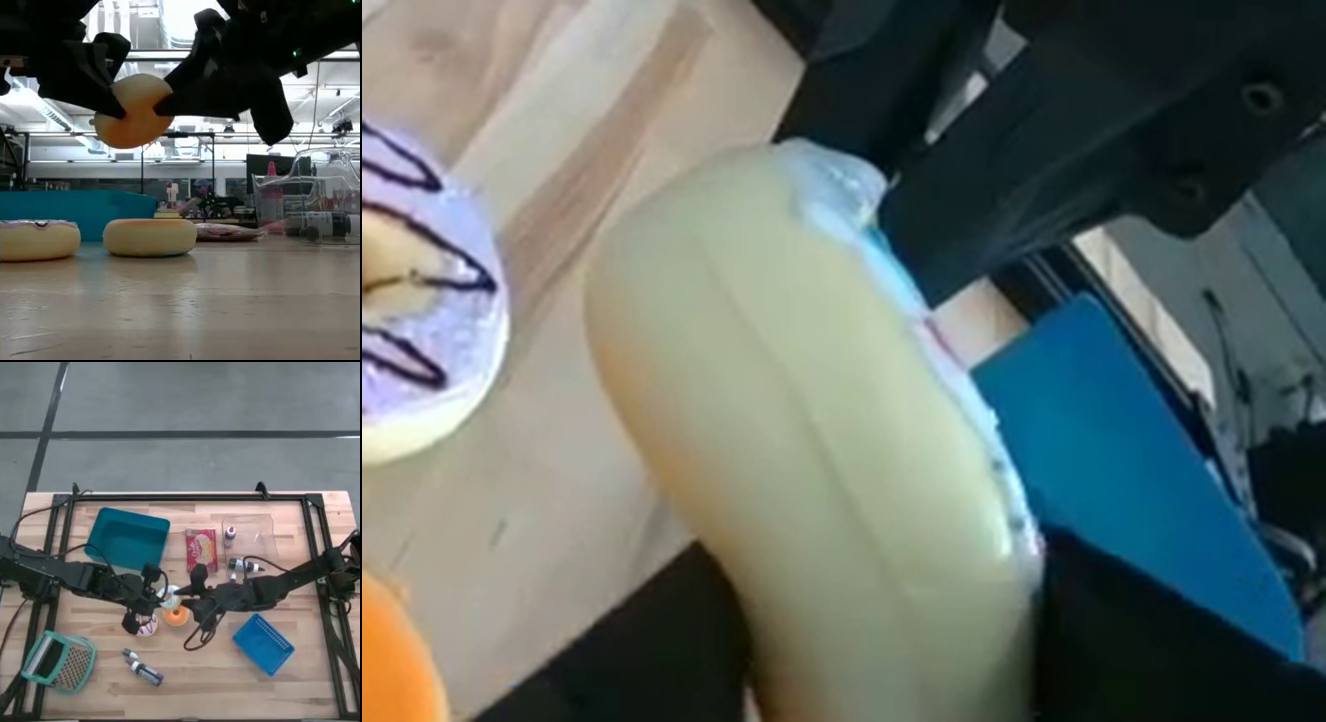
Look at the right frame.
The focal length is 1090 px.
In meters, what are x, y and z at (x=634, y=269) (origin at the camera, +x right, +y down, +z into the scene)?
(-0.019, -0.008, 0.096)

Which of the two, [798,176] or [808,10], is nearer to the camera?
[798,176]

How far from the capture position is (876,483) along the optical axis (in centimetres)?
9.1

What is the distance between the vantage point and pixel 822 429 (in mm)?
92

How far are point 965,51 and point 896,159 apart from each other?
1.9 centimetres

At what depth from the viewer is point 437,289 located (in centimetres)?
23.2

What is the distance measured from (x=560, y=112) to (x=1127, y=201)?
0.226m

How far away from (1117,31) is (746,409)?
65mm

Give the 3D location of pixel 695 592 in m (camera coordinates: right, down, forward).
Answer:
(-0.012, 0.019, 0.086)

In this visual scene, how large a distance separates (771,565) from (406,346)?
0.150 metres

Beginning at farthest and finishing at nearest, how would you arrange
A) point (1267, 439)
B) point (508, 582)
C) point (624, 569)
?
point (1267, 439) > point (624, 569) > point (508, 582)

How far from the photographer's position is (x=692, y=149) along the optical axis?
1.265 feet

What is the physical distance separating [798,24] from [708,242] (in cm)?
40.4

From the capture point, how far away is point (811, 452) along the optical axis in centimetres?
9.2

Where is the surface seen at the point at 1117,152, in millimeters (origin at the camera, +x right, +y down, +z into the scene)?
(33, -26, 136)

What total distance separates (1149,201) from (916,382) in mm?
80

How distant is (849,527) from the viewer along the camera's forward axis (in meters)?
0.092

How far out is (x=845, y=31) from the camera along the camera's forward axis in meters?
0.129

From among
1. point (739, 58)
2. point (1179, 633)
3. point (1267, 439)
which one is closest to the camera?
point (1179, 633)

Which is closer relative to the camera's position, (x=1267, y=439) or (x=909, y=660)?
(x=909, y=660)

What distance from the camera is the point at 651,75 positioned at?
0.386 meters

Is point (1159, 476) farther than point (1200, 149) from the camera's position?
Yes

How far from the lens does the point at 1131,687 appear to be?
0.078 meters
